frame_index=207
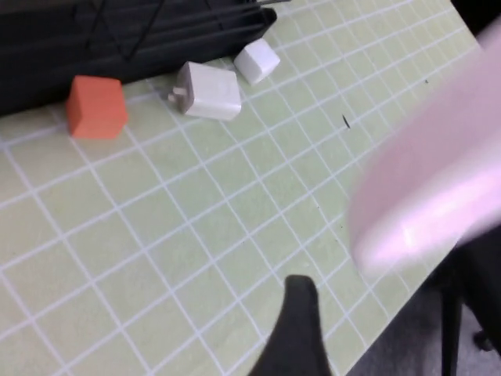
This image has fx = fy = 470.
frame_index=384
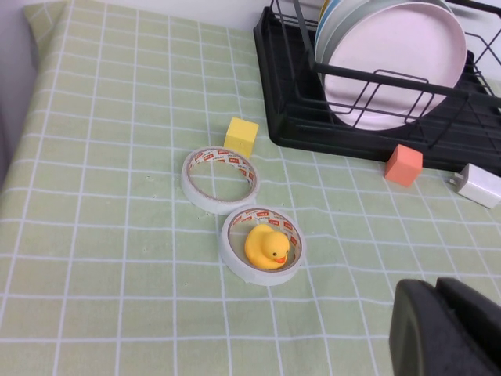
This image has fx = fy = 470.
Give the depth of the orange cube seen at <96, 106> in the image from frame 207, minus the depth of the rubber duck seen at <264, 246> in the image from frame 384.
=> -117 millimeters
